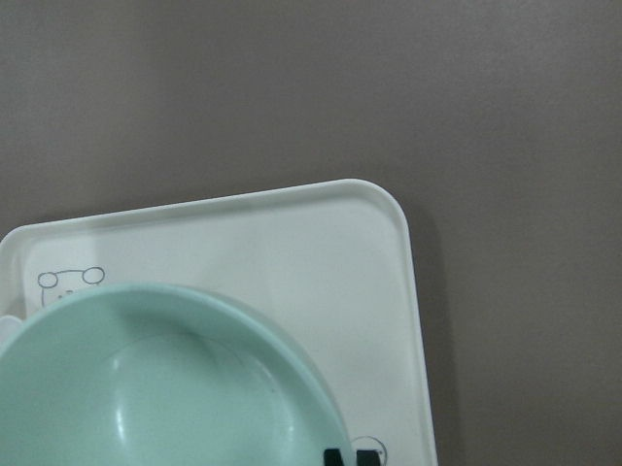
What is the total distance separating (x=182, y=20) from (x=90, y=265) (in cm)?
18.5

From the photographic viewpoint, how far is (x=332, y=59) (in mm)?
281

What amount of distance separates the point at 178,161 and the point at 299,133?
88 millimetres

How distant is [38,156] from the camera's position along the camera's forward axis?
0.341 meters

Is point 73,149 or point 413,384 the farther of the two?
point 73,149

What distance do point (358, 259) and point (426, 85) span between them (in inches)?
4.38

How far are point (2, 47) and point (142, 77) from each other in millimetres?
133

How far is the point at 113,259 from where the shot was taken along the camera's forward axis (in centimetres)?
32.2

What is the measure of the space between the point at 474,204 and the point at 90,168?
0.873 feet

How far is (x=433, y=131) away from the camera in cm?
26.5

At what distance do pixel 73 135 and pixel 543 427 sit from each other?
0.365m

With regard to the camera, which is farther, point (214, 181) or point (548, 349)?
point (214, 181)

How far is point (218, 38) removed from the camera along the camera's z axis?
0.989ft

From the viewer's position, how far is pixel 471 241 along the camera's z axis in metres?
0.260

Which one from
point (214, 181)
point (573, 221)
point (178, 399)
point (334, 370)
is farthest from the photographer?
point (214, 181)

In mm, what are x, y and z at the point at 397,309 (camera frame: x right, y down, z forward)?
(51, 47, 269)

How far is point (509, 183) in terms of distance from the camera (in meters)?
0.255

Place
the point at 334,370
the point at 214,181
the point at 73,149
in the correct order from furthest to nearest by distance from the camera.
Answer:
the point at 73,149 > the point at 214,181 > the point at 334,370

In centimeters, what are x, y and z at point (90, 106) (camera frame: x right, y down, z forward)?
(-16.2, -9.2, 32.8)

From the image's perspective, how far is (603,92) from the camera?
242 mm

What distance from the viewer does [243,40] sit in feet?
0.973

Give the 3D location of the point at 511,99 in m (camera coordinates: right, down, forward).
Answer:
(0.113, -0.075, 0.254)
